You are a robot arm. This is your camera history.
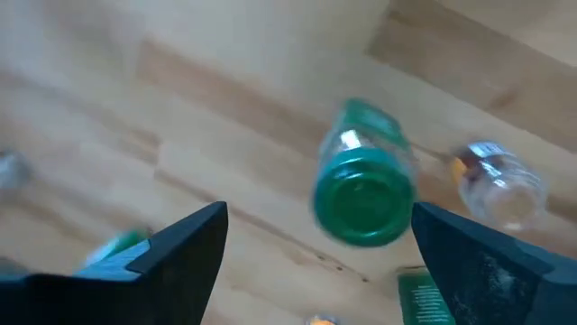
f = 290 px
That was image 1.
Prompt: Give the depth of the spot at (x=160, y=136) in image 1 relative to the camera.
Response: It's roughly 25.4 cm from the lens.

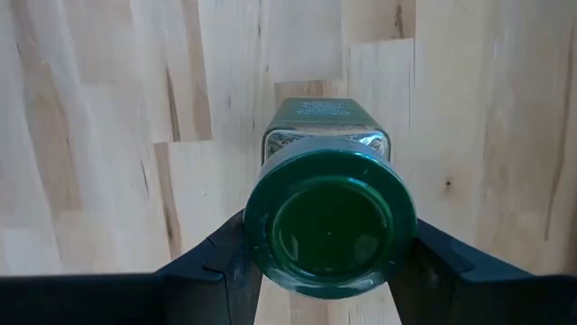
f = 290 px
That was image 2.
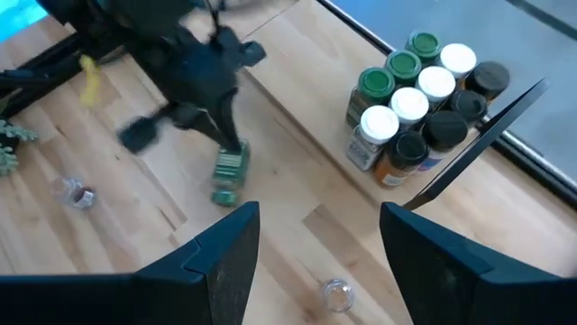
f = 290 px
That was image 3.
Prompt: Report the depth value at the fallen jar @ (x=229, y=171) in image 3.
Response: The depth is 45.3 cm.

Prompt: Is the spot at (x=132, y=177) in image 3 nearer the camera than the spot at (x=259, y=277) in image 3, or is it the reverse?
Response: The spot at (x=259, y=277) in image 3 is in front.

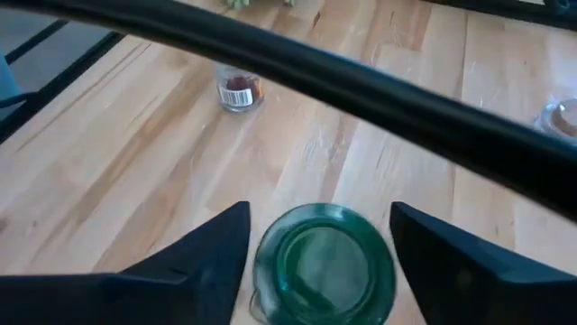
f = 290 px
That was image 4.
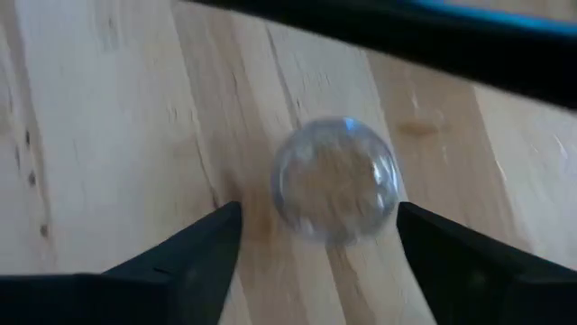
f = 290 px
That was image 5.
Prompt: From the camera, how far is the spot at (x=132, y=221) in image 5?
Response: The spot at (x=132, y=221) in image 5 sits about 14.4 cm away.

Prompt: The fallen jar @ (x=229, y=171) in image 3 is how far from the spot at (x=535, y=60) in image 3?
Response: approx 174.5 cm

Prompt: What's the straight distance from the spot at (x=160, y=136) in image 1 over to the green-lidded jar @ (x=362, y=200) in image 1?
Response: Approximately 20.1 cm.

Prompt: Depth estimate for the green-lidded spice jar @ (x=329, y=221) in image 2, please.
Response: That's 7.7 cm.

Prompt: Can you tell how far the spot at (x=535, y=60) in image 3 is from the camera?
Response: About 146.2 cm from the camera.

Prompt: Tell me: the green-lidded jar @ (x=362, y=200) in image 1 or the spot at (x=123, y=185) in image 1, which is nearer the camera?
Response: The green-lidded jar @ (x=362, y=200) in image 1 sits closer.

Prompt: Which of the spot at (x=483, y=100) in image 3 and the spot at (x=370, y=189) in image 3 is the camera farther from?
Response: the spot at (x=370, y=189) in image 3

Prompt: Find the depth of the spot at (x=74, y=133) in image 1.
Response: It's roughly 27.0 cm from the lens.

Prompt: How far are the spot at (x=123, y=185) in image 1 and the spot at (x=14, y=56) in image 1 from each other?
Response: About 13.9 cm.

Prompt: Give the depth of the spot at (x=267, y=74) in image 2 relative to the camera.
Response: Roughly 18.5 cm.

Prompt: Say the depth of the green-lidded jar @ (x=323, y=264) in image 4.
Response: Close to 8.8 cm.

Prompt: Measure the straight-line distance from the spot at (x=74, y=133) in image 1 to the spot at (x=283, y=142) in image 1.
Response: Around 20.1 cm.

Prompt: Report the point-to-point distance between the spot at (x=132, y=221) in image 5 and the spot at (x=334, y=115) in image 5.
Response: Looks like 11.3 cm.

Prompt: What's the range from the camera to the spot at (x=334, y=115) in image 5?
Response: Depth: 14.1 cm.

